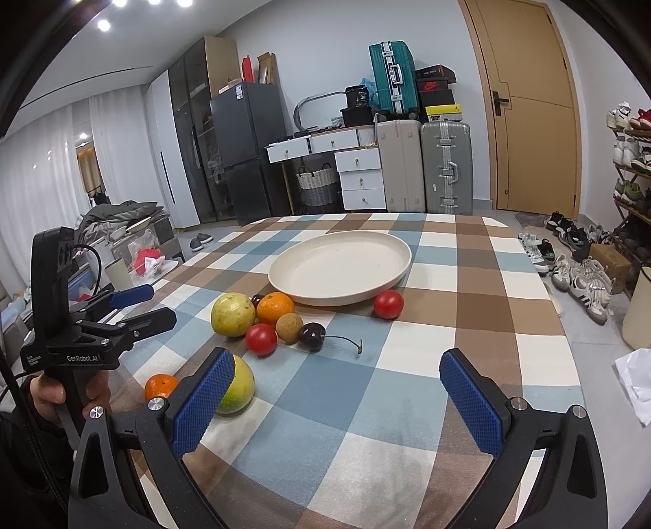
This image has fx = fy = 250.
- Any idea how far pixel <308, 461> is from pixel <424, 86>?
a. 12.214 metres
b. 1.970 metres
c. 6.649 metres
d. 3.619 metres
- b
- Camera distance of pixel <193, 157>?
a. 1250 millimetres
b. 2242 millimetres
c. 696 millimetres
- b
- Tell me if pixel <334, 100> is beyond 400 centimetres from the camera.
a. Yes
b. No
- b
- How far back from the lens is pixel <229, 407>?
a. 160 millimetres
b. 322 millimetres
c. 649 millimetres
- a
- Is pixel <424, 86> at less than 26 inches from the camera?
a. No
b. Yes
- a
